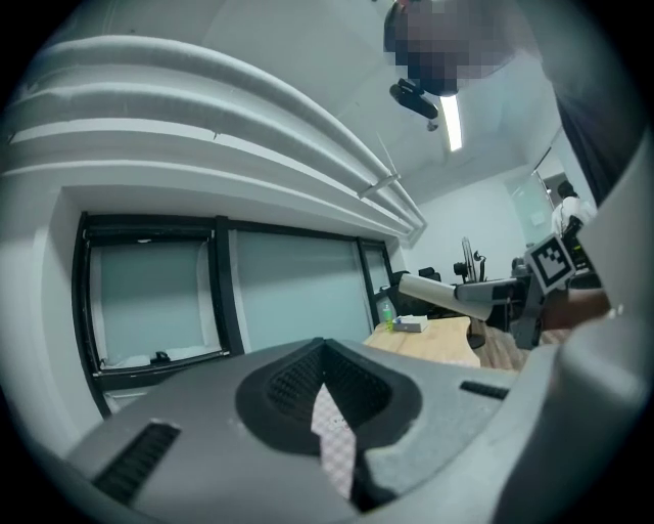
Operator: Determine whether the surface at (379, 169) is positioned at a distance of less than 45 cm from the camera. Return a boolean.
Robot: false
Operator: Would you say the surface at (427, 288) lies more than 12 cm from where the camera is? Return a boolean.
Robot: true
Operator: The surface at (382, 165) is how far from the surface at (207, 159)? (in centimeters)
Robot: 118.7
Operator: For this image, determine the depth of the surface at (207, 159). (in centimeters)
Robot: 62.5
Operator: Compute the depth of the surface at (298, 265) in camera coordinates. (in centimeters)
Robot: 138.5
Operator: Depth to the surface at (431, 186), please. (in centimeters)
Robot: 309.2
